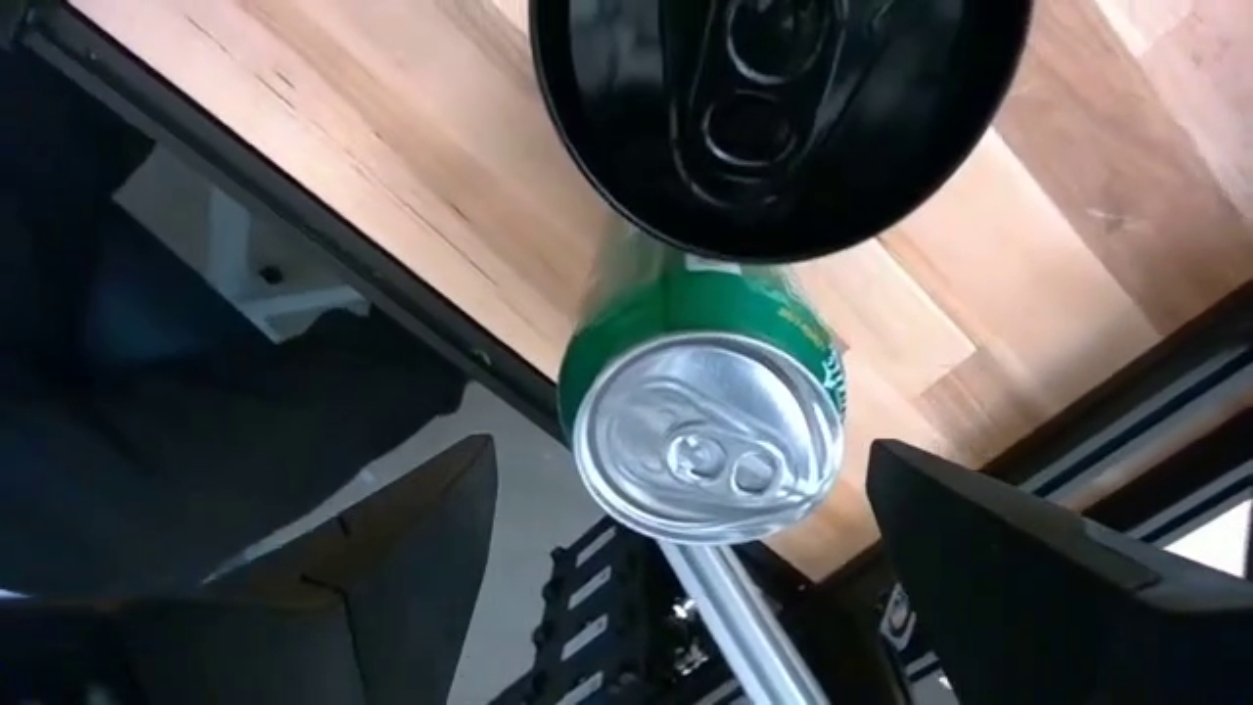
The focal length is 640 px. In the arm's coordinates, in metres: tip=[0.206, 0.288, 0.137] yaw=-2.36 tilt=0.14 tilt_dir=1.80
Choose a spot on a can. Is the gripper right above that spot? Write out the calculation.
Can: at (701, 388)
Spot straight below the gripper: (698, 391)
Offset right in the picture ≈ 0.001 m
Offset up in the picture ≈ 0.001 m
Picture right, in the arm's axes = (cos(yaw), sin(yaw)) = (cos(-2.36), sin(-2.36)) = (-0.710, -0.704)
Picture up, in the arm's axes = (-sin(yaw), cos(yaw)) = (0.704, -0.710)
Move = offset right × picture right + offset up × picture up = 0.001 × (-0.710, -0.704) + 0.001 × (0.704, -0.710) = (0.000, -0.001) m
New position = tip + move = (0.206, 0.288) + (0.000, -0.001) = (0.206, 0.287) m
Distance to move = √(0.000² + (-0.001)²) = 0.001 m
Lined up (within 0.02 m)? 0.001 < 0.02, so yes
